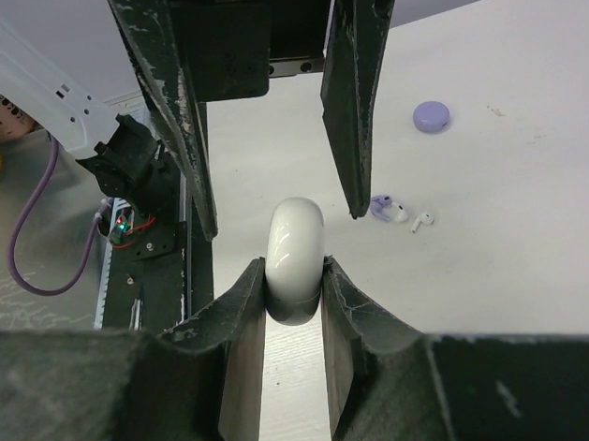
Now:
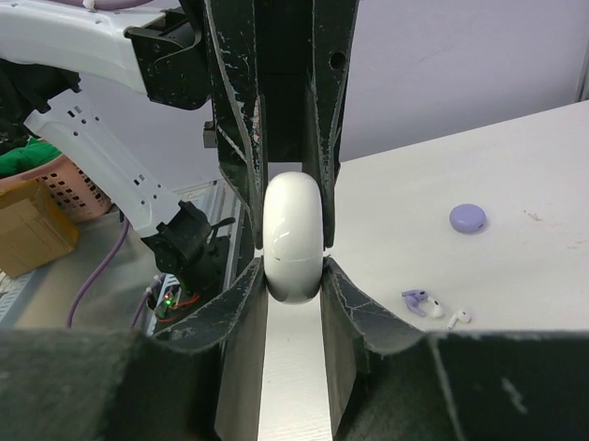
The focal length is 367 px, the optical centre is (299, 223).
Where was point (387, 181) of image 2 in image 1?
hidden
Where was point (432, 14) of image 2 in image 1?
out of view
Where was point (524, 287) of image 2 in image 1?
[485, 186]
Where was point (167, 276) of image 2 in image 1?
[115, 200]
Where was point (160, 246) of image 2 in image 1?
[102, 169]
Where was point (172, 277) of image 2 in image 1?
[122, 200]
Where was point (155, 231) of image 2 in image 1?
[94, 153]
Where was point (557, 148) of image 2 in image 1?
[524, 34]
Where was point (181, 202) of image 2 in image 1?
[119, 117]
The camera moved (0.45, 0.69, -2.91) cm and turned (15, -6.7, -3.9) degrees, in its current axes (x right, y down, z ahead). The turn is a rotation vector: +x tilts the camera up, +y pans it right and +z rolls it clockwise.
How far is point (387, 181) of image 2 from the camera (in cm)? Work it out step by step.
Same point in image 1: hidden, so can't triangulate
Depth: about 66.9 cm
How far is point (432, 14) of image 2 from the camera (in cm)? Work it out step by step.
Same point in image 1: out of view, so can't triangulate
Depth: about 63.0 cm
